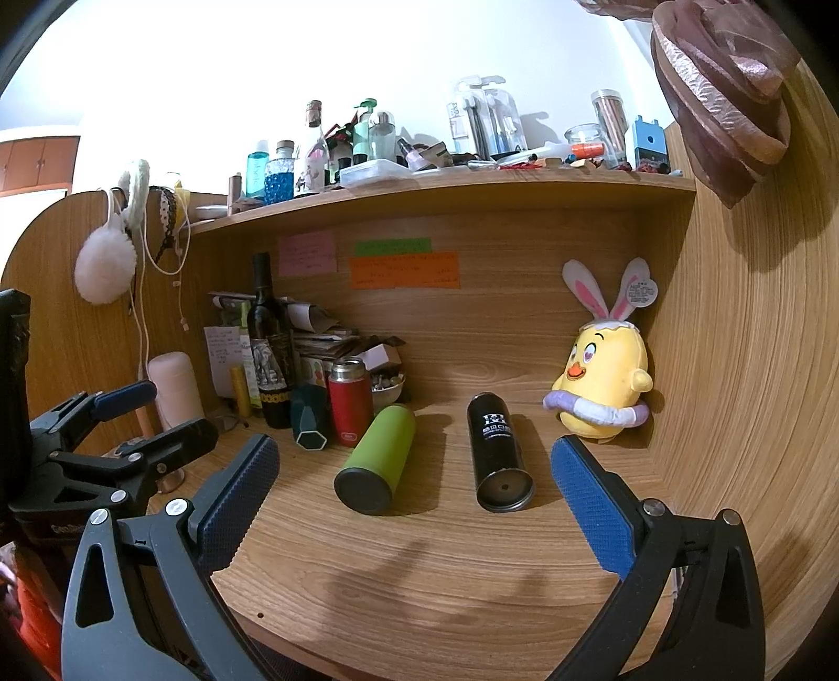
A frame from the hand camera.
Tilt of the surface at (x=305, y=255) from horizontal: 89°
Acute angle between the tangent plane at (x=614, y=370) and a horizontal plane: 61°
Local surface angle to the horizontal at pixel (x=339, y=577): 0°
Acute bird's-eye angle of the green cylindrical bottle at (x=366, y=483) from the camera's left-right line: 82°
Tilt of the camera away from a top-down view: 76°
